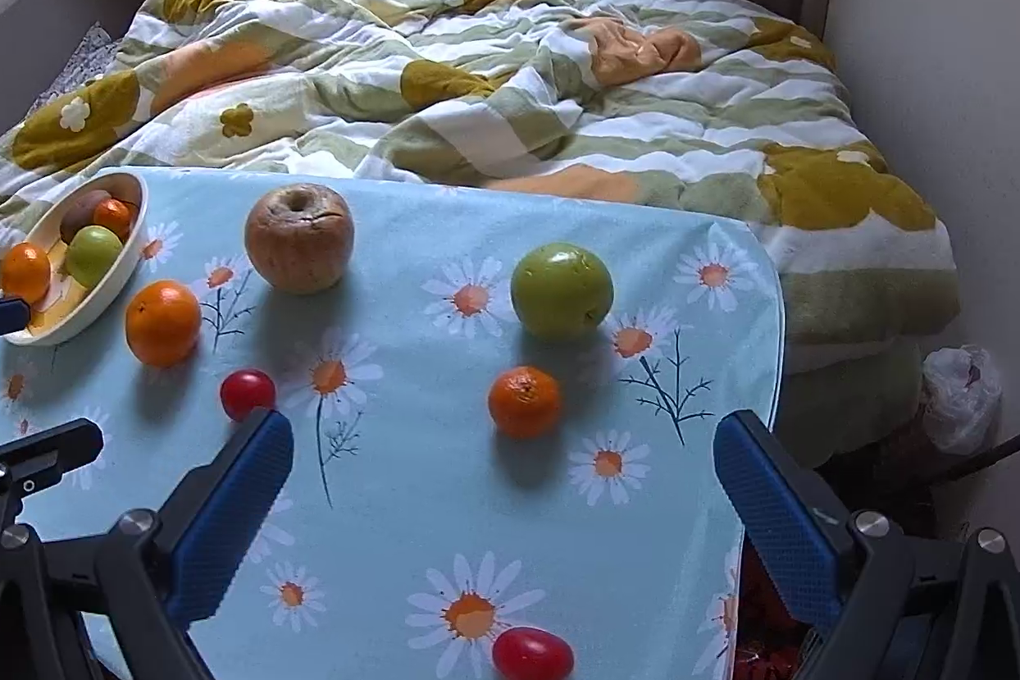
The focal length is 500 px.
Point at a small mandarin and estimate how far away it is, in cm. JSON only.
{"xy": [523, 400], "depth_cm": 23.3}
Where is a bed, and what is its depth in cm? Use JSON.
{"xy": [498, 100], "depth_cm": 62.3}
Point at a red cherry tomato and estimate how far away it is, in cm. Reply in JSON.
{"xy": [531, 659], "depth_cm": 16.2}
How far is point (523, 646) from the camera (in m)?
0.17
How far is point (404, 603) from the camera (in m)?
0.20
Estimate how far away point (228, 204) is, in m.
0.39
